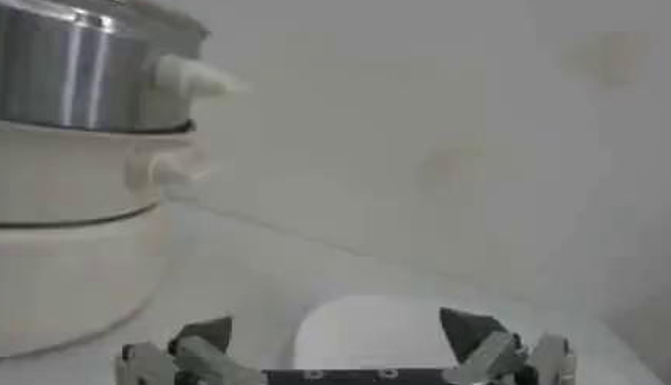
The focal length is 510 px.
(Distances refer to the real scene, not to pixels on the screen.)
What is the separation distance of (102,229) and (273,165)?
376 millimetres

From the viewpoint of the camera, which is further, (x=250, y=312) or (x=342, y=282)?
(x=342, y=282)

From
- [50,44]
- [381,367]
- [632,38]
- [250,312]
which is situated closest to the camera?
[50,44]

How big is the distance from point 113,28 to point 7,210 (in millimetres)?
115

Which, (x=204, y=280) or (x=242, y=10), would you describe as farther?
(x=242, y=10)

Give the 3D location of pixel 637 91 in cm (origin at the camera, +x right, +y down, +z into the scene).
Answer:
(35.9, -12.0, 62.1)

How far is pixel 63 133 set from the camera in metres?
0.267

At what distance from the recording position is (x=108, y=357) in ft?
1.098

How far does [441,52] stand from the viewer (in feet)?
2.086

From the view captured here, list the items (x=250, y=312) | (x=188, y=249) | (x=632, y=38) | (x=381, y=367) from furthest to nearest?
(x=632, y=38) > (x=188, y=249) > (x=250, y=312) > (x=381, y=367)

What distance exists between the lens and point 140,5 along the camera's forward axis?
0.296m

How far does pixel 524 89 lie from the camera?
2.079ft

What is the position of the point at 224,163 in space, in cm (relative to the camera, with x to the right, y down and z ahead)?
(-15.0, -3.9, 68.6)

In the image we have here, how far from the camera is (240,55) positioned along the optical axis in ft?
2.170

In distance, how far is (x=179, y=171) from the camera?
1.070 ft

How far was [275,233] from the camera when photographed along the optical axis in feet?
2.214

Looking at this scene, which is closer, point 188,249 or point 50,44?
point 50,44

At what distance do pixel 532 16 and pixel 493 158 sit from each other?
0.174 m

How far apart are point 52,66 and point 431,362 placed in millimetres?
353

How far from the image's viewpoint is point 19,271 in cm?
27.7

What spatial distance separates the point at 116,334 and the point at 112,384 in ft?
0.187

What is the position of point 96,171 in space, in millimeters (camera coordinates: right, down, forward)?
(-141, -12, 294)

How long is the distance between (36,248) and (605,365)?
0.544 metres
